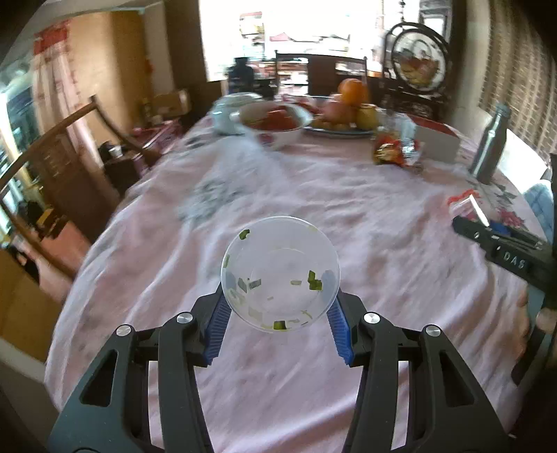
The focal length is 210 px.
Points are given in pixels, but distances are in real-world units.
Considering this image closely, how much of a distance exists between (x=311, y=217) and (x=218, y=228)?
11.8 centimetres

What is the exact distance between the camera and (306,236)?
102mm

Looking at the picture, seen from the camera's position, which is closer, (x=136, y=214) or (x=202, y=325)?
(x=202, y=325)

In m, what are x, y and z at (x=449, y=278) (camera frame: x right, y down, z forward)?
(0.211, 0.069, 0.195)

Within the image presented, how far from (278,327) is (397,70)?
0.667 m

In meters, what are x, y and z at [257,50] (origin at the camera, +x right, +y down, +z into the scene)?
(-0.482, -3.887, 3.677)

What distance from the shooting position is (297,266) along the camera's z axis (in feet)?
0.320

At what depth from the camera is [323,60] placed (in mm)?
943

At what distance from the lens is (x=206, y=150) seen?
16.03 inches

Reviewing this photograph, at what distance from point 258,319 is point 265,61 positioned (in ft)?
13.432

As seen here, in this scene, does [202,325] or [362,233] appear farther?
[362,233]

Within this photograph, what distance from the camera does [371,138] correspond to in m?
0.454

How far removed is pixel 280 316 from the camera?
0.088m

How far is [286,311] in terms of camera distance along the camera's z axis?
0.089m

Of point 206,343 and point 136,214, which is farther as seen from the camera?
point 136,214

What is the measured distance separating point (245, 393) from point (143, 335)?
0.396ft

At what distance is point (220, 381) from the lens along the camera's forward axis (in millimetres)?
140

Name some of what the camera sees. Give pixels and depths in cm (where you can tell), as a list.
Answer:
- white box (434, 146): 38.3 cm
- fruit plate (343, 130): 44.0 cm
- steel bottle (491, 143)
- pink-clothed worktop (348, 194): 30.4 cm
